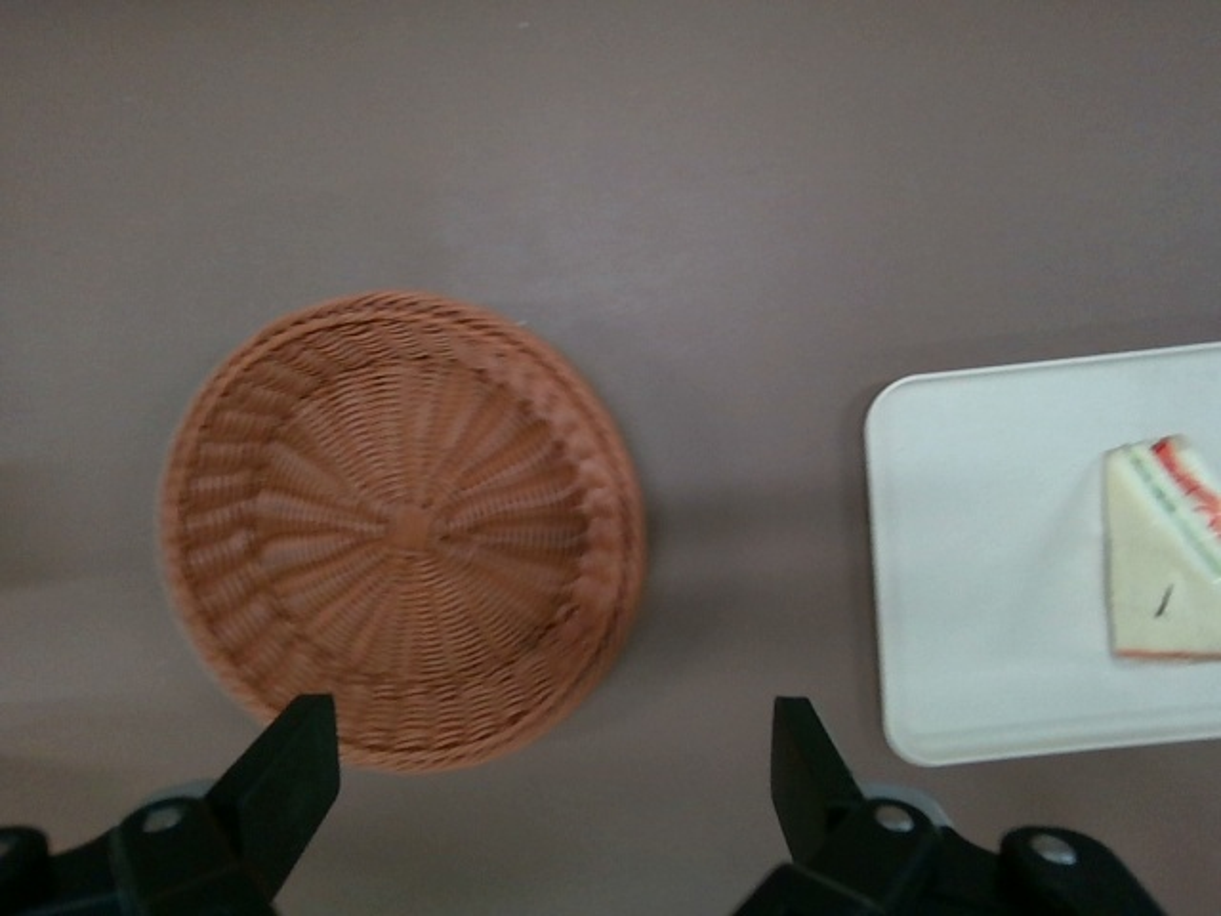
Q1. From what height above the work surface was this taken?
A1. 486 millimeters

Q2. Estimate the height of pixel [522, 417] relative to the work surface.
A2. 16 millimeters

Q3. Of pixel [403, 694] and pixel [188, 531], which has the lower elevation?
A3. pixel [403, 694]

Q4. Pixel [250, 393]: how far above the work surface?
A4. 41 millimeters

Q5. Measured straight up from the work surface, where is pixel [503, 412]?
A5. 15 millimeters

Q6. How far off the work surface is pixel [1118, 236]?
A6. 0 millimeters

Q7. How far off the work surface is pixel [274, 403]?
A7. 26 millimeters

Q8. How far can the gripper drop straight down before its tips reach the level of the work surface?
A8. 330 millimeters

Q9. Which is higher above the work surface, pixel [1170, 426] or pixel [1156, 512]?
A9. pixel [1156, 512]

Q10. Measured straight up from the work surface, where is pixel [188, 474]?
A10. 51 millimeters

